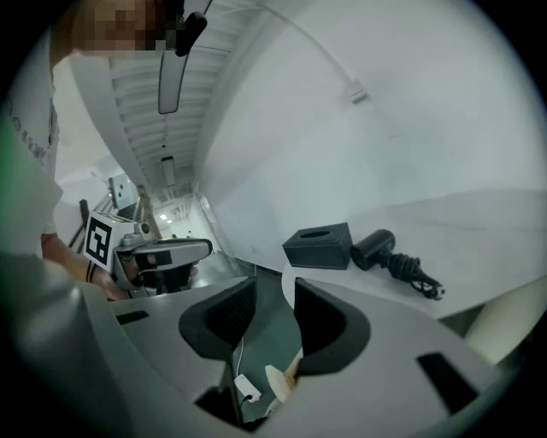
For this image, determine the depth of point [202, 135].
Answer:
1.76 m
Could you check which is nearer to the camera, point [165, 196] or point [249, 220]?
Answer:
point [249, 220]
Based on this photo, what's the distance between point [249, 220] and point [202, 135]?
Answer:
1.64 m
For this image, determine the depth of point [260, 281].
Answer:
1.68 m
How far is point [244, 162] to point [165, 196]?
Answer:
3.51 m
